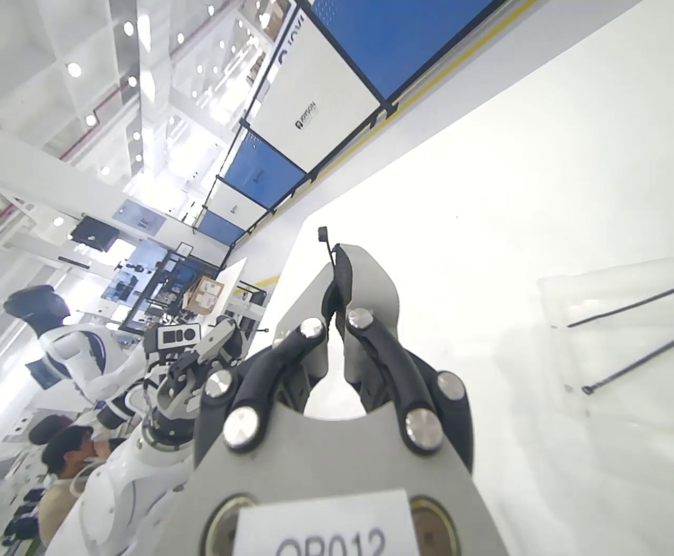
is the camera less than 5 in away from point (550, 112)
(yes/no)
no
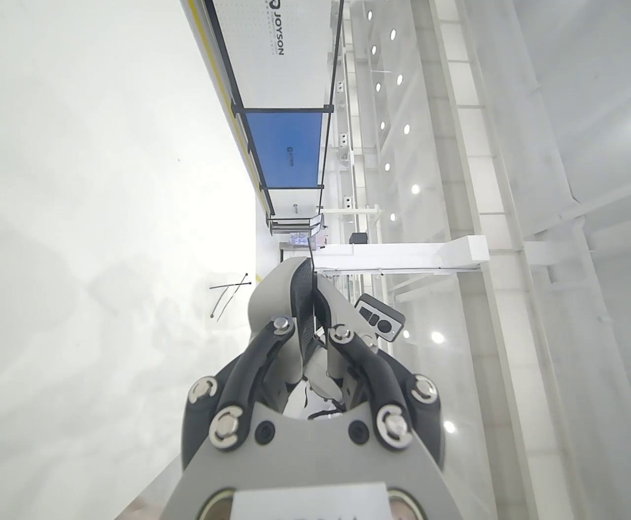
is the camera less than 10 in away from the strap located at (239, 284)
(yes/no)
no
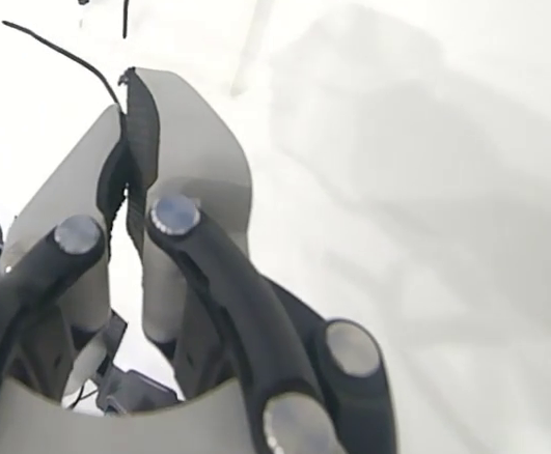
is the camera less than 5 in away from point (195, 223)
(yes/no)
yes
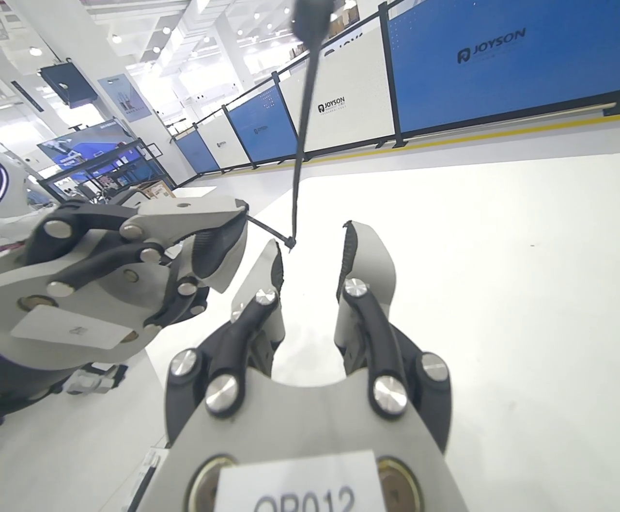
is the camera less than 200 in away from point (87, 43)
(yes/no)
yes
